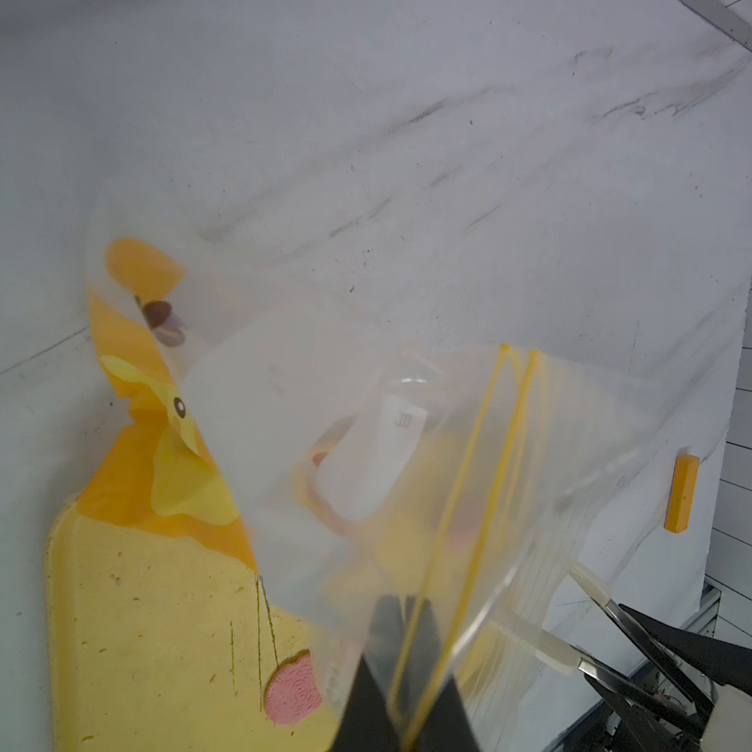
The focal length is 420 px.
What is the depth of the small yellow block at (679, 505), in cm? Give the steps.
Physical size ≈ 9.6 cm
Edges: (675, 533), (689, 455)
Size in pixels = √((689 − 675)² + (533 − 455)²) = 79 px
Distance from the camera = focal length × physical size ÷ size in pixels = 420 × 9.6 ÷ 79 = 51.0 cm
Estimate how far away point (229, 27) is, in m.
0.193
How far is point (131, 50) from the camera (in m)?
0.175
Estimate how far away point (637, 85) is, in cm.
36.0
